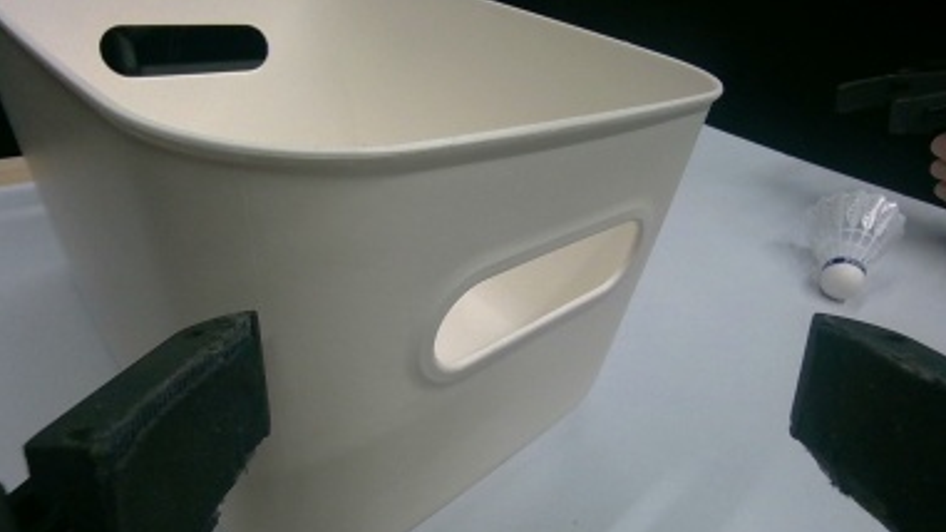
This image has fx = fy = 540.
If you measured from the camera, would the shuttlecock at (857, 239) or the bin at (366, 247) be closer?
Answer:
the bin
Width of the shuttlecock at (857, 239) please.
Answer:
around 51 millimeters
